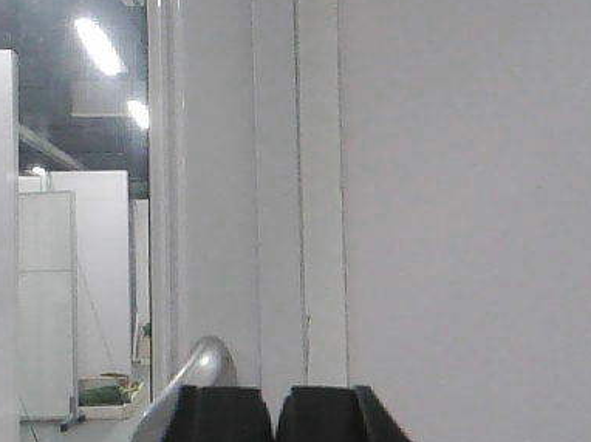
[request] Check which of the spot at pixel 208,413 and the spot at pixel 491,441 is farther from the camera.
[reply] the spot at pixel 491,441
[request] At what distance from the camera does the spot at pixel 455,76 appear?
[reply] around 59.1 centimeters
[request] Need depth of the spot at pixel 338,292 from the camera.
[reply] around 56.7 centimeters
[request] Tell me the distance between the spot at pixel 421,237 and the spot at pixel 208,413.
[reply] around 49.7 centimeters
[request] how far apart the spot at pixel 201,129 and the spot at pixel 491,441
[reply] around 31.9 centimeters
[request] depth of the spot at pixel 421,237
[reply] around 58.7 centimeters
[request] In this picture, how far from the camera is the spot at pixel 359,40?
[reply] around 58.1 centimeters
[request] Give the depth of the spot at pixel 201,129 relative to the camera.
[reply] around 56.6 centimeters
